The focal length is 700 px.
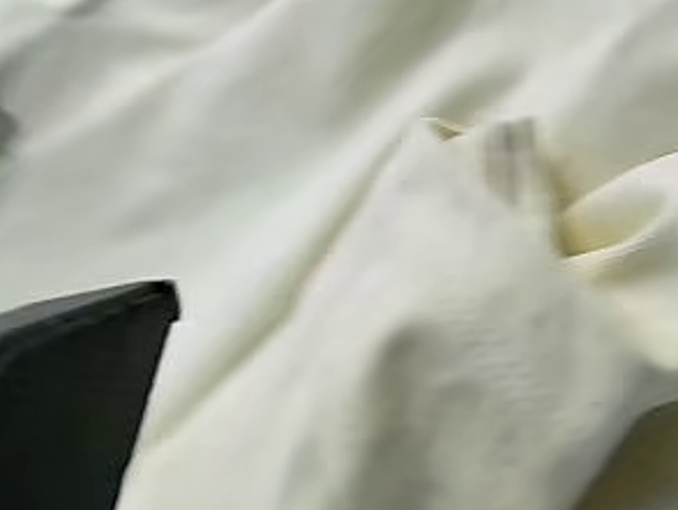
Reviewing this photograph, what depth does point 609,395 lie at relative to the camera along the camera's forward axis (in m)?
0.103

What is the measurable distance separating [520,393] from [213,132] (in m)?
0.134

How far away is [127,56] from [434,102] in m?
0.116

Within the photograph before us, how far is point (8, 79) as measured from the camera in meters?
0.258

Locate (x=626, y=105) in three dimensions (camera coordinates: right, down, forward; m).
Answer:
(0.060, -0.032, 0.139)

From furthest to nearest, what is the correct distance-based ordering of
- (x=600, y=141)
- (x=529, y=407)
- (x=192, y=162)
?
(x=192, y=162) > (x=600, y=141) > (x=529, y=407)

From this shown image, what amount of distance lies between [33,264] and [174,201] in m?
0.041

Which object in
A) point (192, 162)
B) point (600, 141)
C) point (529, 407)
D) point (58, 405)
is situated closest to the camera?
point (58, 405)

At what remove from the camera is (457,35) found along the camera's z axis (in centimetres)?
18.3

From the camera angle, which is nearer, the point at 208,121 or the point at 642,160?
the point at 642,160

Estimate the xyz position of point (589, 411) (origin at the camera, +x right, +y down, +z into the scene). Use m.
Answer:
(0.039, 0.025, 0.104)

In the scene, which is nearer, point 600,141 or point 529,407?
point 529,407

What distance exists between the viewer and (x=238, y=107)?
0.679 ft

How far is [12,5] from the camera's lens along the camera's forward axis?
0.284 meters

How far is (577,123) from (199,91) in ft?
0.379

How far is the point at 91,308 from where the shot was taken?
88mm

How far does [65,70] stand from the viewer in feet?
0.824

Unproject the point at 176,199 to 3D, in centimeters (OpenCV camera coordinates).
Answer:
(-4.4, -1.5, 20.7)

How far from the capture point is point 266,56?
20.3cm

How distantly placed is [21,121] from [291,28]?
0.324 feet

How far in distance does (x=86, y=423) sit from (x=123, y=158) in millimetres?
149

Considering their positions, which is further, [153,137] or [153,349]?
[153,137]

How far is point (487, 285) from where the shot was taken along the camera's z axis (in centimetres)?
11.4
